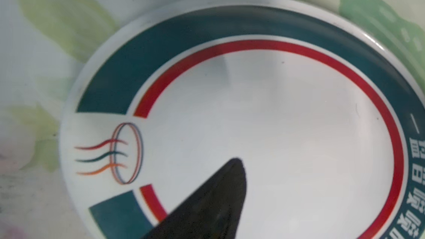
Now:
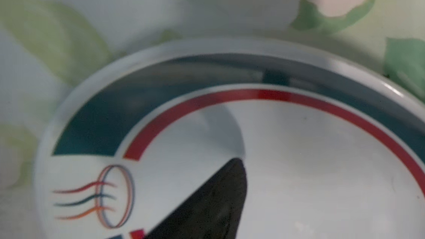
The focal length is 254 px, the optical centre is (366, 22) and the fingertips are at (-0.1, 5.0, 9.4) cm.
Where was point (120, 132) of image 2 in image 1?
[131, 92]
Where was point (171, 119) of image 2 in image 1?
[173, 76]
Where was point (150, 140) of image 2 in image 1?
[156, 97]
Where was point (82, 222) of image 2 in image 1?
[99, 177]
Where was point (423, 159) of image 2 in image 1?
[377, 84]
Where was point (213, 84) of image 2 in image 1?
[207, 40]
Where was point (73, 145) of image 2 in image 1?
[92, 103]
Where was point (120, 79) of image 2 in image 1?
[128, 41]
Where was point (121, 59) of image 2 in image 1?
[126, 26]
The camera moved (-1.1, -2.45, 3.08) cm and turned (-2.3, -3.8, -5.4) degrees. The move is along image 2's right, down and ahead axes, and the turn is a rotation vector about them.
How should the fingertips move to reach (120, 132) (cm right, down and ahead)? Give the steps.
Match in image 1: (131, 92)
Lens distortion: small
Corrected for the turn = (131, 92) rotated by (2.3, 3.8, 5.4) degrees = (158, 57)
Parallax in y = 57 - 132 = -75 px
Pixels from centre = 57 - 22 = 35 px
Depth = (focal length * move down - pixels from centre * move ahead) / parallax = (254 * (-2.45) - 35 * 3.08) / (-75) = (-622.3 - 107.8) / (-75) = -730.1 / (-75) = 9.7 cm
Right of the camera: about -9.5 cm
Down from the camera: about 3.9 cm
Offset = (right, down, depth) - fingertips = (-9.5, 3.9, 9.7) - (-0.1, 5.0, 9.4) = (-9.4, -1.1, 0.3) cm
Between the fingers? no
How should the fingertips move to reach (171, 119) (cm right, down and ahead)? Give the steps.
Match in image 1: (173, 76)
Lens distortion: small
Corrected for the turn = (173, 76) rotated by (2.3, 3.8, 5.4) degrees = (196, 47)
Parallax in y = 47 - 119 = -72 px
Pixels from centre = 47 - 22 = 25 px
Depth = (focal length * move down - pixels from centre * move ahead) / parallax = (254 * (-2.45) - 25 * 3.08) / (-72) = (-622.3 - 77) / (-72) = -699.3 / (-72) = 9.7 cm
Right of the camera: about -7.5 cm
Down from the camera: about 3.4 cm
Offset = (right, down, depth) - fingertips = (-7.5, 3.4, 9.7) - (-0.1, 5.0, 9.4) = (-7.4, -1.6, 0.3) cm
Between the fingers? no
